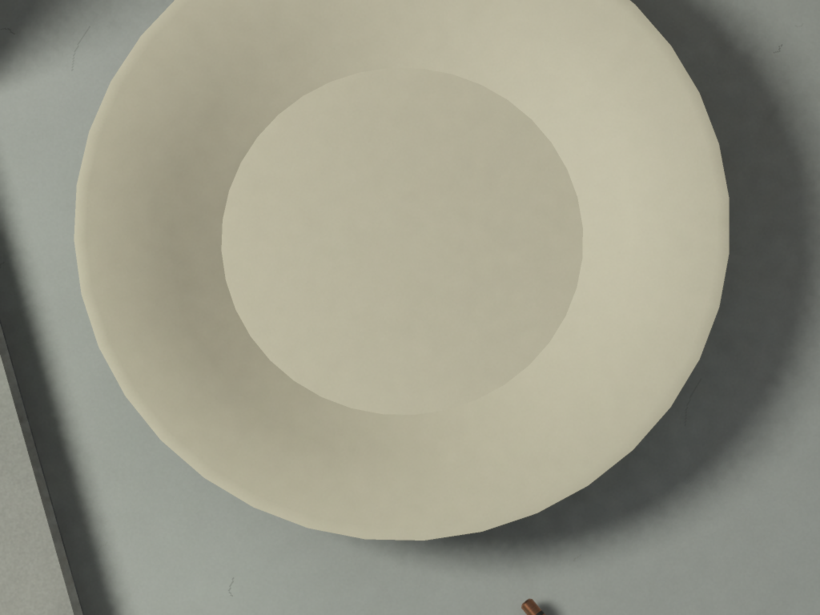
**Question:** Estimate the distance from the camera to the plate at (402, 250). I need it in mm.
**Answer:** about 878 mm

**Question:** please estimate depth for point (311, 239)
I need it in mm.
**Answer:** about 878 mm

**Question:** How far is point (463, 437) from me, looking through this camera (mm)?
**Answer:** about 861 mm

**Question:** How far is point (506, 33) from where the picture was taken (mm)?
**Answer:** about 886 mm

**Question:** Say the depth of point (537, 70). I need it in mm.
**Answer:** about 885 mm

